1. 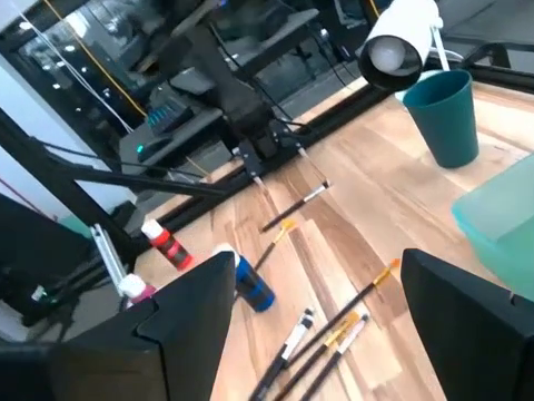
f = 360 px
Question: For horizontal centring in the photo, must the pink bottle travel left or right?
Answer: right

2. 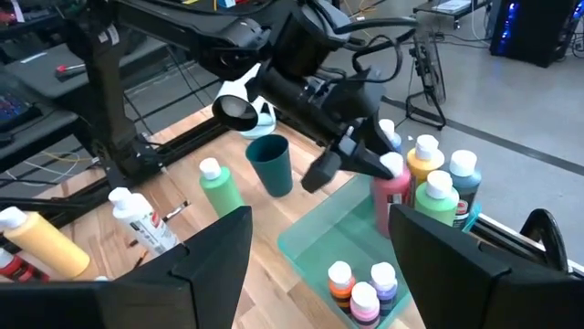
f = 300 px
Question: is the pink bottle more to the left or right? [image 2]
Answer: right

